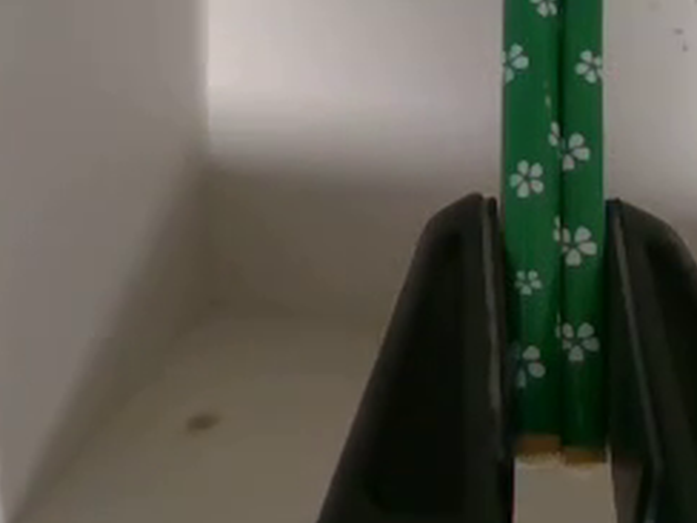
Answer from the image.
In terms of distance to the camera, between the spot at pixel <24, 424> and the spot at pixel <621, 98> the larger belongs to the spot at pixel <621, 98>.
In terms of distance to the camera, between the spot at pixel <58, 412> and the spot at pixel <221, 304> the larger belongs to the spot at pixel <221, 304>.
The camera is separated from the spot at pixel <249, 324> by 13.2 in.
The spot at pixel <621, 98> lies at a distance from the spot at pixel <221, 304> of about 6.3 in.
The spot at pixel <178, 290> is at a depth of 12.8 in.
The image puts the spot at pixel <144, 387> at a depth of 11.7 in.
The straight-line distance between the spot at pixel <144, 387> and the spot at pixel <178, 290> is 1.6 in.
